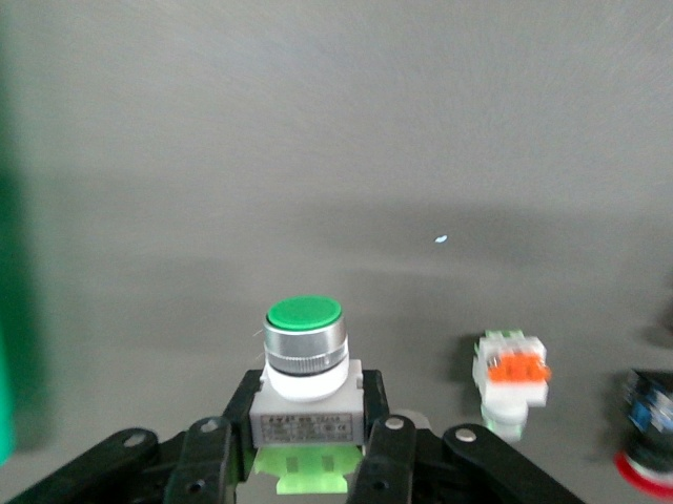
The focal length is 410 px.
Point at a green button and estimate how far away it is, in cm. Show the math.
Location: (302, 312)
Endpoints: (267, 313), (341, 313)
Apparent size = 341 - 267 = 74 px
Physical size ≈ 2.4 cm
Distance from the camera = focal length · physical size / apparent size = 410 · 2.4 / 74 = 13.3 cm
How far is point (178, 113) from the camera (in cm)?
22.5
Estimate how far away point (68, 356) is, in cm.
27.9
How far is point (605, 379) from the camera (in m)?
0.272
